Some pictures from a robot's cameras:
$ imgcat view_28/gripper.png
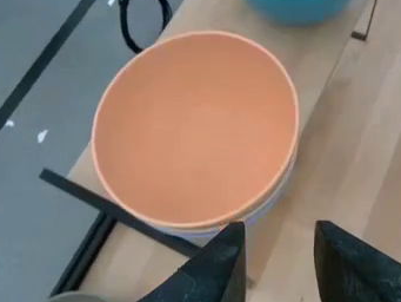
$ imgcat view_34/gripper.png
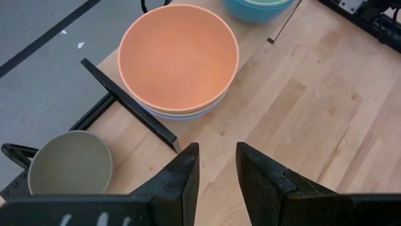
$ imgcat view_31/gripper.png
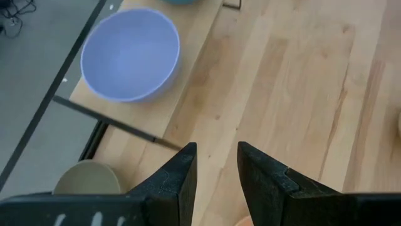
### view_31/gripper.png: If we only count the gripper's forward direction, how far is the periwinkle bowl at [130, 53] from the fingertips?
256 mm

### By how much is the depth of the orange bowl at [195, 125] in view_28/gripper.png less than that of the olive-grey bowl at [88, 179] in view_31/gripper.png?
122 mm

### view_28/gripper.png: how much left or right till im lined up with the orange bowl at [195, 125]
left by 57 mm

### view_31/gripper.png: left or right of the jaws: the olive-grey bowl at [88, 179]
left

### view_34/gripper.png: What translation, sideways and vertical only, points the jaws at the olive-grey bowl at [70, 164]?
left by 288 mm, down by 188 mm

